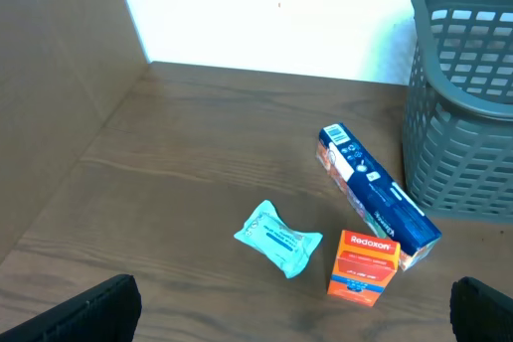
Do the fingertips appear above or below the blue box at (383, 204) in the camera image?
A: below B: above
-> A
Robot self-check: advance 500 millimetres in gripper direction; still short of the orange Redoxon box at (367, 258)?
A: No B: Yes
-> A
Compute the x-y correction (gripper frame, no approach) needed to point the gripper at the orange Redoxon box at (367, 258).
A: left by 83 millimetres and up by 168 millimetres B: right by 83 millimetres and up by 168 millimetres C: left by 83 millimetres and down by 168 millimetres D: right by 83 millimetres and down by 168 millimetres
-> D
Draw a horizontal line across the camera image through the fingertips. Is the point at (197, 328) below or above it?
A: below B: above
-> A
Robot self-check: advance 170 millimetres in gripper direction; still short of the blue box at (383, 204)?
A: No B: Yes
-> B
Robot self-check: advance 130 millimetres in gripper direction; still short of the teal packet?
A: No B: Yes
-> B
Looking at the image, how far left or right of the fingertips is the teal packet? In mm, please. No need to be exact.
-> Left by 9 millimetres.
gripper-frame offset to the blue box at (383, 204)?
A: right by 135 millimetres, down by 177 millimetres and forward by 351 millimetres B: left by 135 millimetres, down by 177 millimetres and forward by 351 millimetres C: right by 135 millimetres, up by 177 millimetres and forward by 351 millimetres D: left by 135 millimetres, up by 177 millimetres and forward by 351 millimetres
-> A
